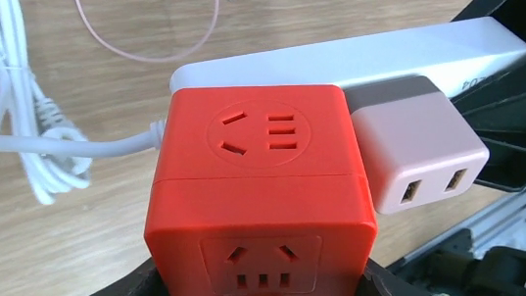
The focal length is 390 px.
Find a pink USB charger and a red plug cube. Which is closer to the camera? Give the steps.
Pink USB charger: pixel (423, 155), depth ≈ 12.6 cm
Red plug cube: pixel (261, 233), depth ≈ 9.5 cm
Compare the depths: 9.5 < 12.6
Answer: red plug cube
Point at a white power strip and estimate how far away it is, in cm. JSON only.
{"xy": [456, 54], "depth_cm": 15.6}
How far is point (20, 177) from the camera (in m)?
0.301
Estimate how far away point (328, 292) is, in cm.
11.9
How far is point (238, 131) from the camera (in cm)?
11.3
